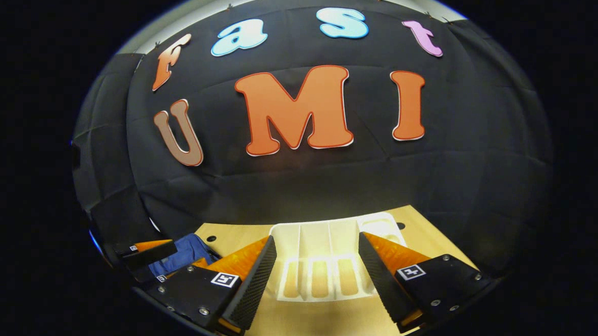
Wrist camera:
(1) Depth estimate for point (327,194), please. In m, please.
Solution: 0.617m
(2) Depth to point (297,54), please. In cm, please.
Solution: 42.2cm
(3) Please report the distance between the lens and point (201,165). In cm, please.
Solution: 59.6cm
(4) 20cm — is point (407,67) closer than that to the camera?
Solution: no
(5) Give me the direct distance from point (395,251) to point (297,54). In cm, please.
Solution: 61.5cm
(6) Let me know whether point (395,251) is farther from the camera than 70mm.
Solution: yes
